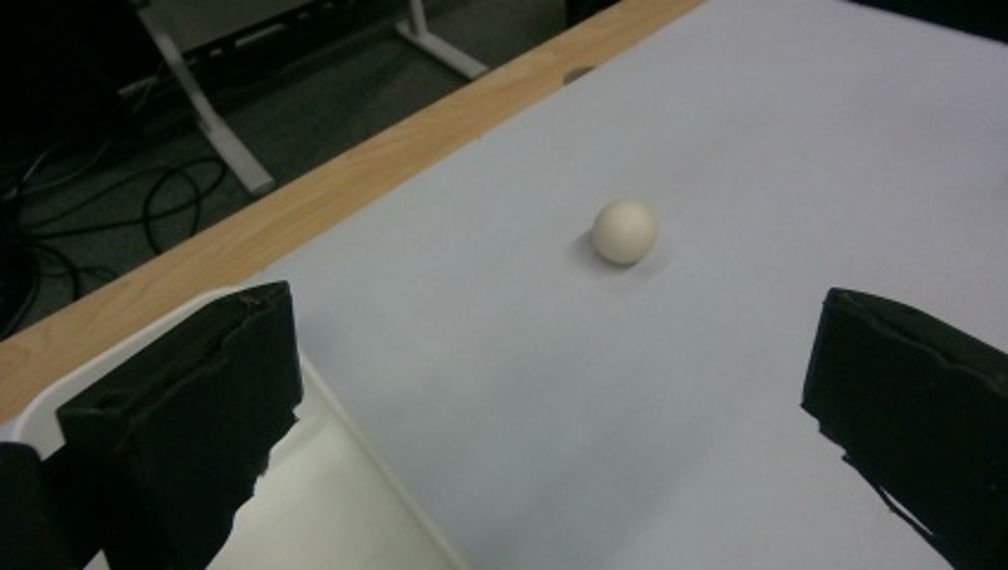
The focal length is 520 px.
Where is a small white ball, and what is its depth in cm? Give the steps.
Pixel: (624, 231)
Endpoints: (625, 200), (625, 264)
Size in pixels = 264 - 200 = 64 px
Actual size ≈ 4.0 cm
Depth = focal length × actual size / size in pixels = 520 × 4.0 / 64 = 32.5 cm
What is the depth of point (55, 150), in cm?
160.1
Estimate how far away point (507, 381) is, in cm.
29.3
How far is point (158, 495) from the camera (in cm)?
5.7
